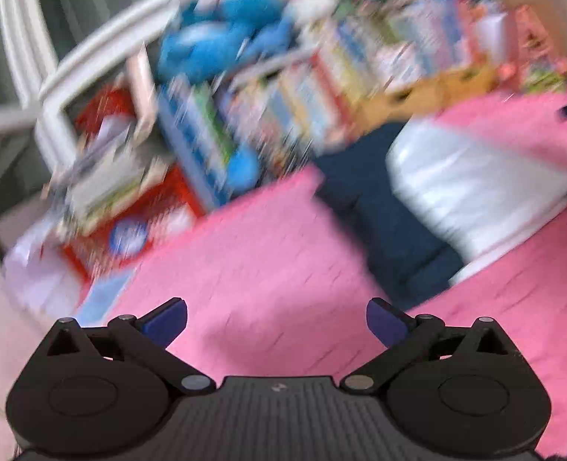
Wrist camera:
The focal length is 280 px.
| nearest pick (the folded garment at (466, 186), the pink blanket at (250, 261)) | The folded garment |
| the spot at pixel (247, 285) range from camera | 29 cm |
| the spot at pixel (270, 48) distance from lens | 50 cm |
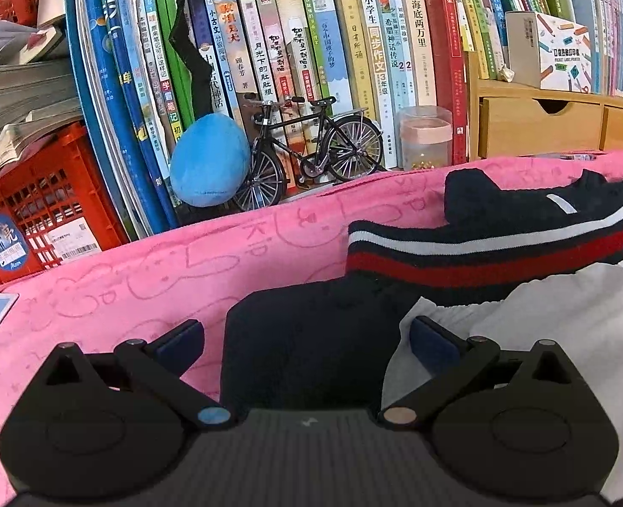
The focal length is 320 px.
| nearest pick (the toy bicycle at (310, 154), the spot at pixel (254, 424)) | The spot at pixel (254, 424) |
| the pink blanket at (140, 277) range from camera | 23 cm |
| the blue plush egg at (210, 163) distance from lens | 23 cm |
